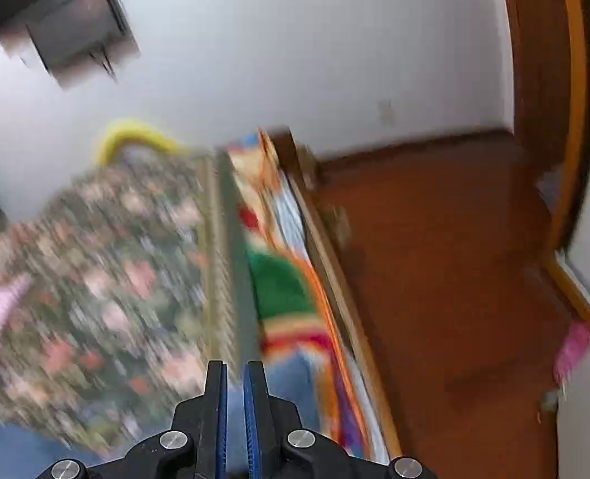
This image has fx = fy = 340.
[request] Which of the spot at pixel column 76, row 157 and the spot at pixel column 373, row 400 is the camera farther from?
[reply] spot at pixel column 76, row 157
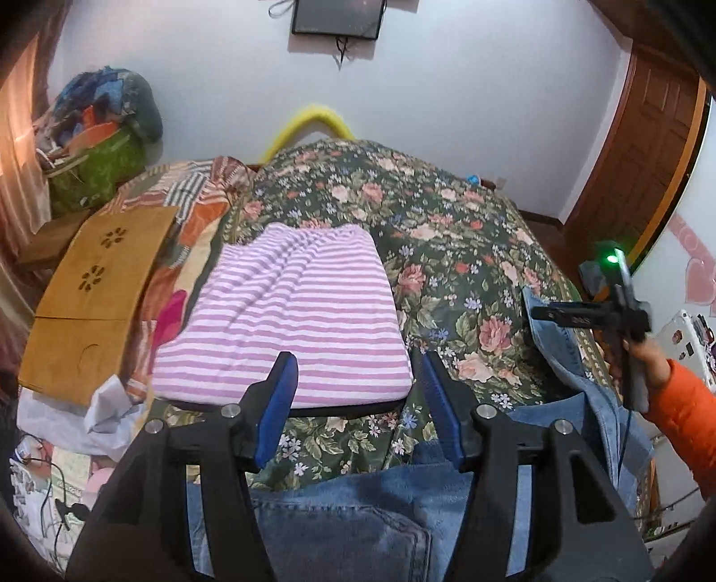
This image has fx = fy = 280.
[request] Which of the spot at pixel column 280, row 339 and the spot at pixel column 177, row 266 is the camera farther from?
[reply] spot at pixel column 177, row 266
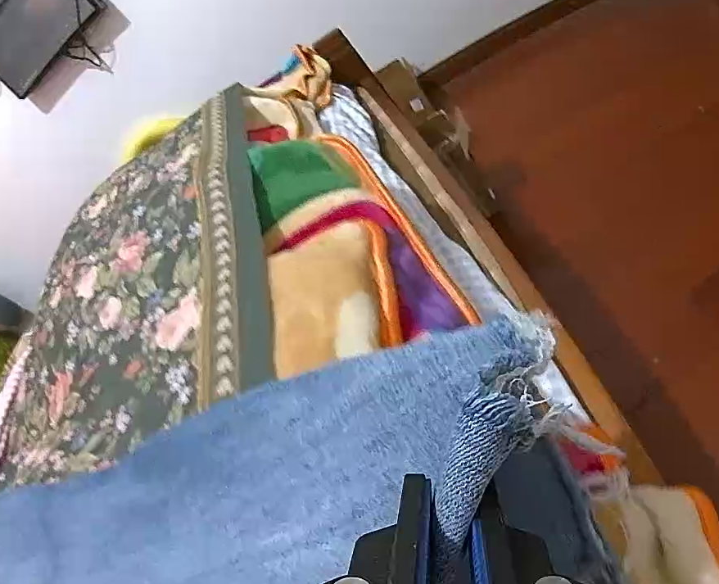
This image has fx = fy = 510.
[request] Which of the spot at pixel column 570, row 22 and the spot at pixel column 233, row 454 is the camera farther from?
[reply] spot at pixel column 570, row 22
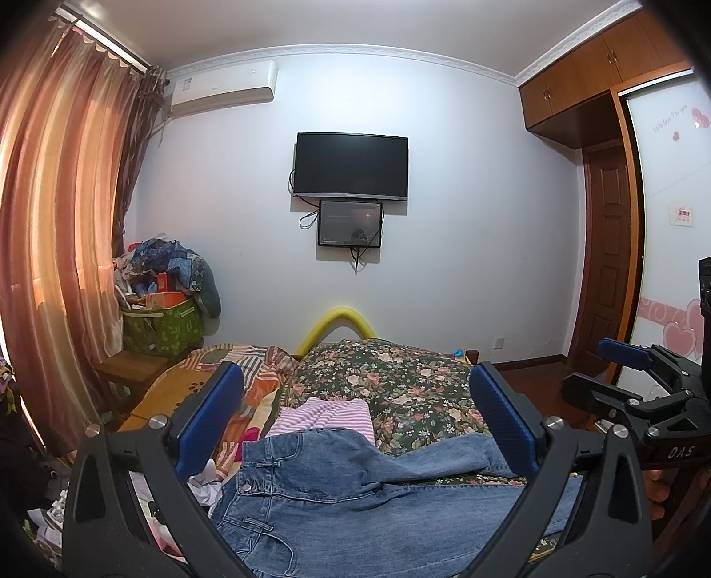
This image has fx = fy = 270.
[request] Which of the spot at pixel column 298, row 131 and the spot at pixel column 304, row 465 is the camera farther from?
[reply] spot at pixel column 298, row 131
